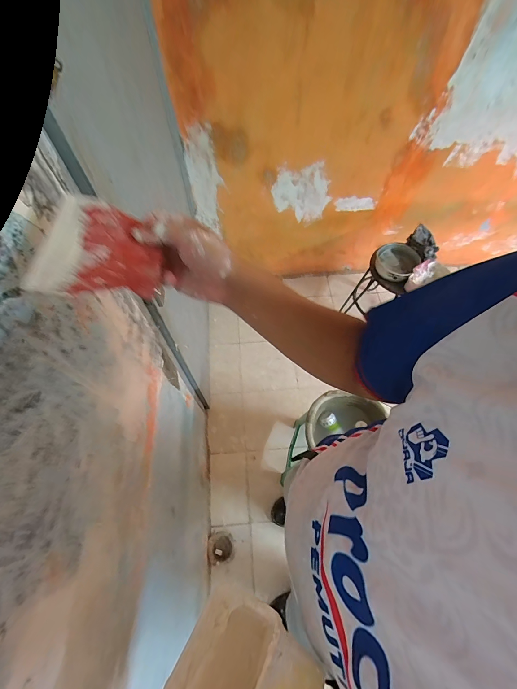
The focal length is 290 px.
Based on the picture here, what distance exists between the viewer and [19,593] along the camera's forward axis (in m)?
0.277

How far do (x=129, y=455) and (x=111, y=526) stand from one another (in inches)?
4.54

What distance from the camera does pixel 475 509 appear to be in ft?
0.542

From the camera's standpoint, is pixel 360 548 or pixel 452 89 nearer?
pixel 360 548

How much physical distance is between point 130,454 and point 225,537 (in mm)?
945

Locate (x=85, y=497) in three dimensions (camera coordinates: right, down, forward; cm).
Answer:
(-23.2, 20.5, 39.4)

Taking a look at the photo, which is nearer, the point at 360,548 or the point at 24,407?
the point at 360,548

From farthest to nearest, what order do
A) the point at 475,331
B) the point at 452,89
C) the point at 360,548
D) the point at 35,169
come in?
the point at 452,89, the point at 35,169, the point at 360,548, the point at 475,331

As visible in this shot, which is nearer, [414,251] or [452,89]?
[452,89]

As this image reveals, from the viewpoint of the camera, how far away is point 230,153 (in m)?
1.242

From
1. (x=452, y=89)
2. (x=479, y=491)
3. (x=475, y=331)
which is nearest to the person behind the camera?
(x=479, y=491)

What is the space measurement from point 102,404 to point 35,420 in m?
0.152

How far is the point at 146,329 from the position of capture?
0.672 metres

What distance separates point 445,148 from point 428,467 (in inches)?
60.50

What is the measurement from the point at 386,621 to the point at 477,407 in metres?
0.175

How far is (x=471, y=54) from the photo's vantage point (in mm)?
900

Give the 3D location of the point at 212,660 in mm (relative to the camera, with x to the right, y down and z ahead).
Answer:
(-55, 378, 353)

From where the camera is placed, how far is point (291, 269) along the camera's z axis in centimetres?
192.2

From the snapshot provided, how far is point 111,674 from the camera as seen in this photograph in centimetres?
44.0

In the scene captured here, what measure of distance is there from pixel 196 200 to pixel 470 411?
1.523m

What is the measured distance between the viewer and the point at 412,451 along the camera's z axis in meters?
0.213

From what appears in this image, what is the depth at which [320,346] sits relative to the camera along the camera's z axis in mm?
384

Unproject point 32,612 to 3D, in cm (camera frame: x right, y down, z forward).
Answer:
(-22.4, 26.7, 29.3)
